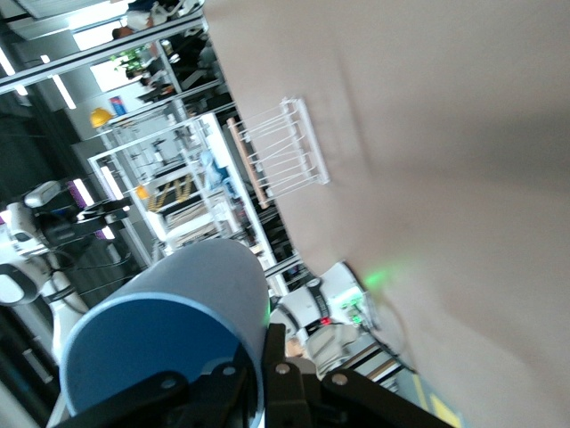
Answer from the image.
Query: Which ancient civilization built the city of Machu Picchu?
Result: The Inca built Machu Picchu.
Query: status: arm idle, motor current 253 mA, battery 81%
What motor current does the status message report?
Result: 253 mA
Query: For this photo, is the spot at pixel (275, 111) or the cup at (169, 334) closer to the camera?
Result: The cup at (169, 334).
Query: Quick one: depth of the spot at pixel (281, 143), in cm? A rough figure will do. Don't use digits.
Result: One hundred fifteen centimetres.
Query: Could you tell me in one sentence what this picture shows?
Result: A tilted view of a workshop or lab, with a light blue cup held by black gripper fingers, a white wire rack on a pale surface, and white robot arms nearby.
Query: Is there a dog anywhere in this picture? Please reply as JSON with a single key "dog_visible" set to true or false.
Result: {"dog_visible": false}
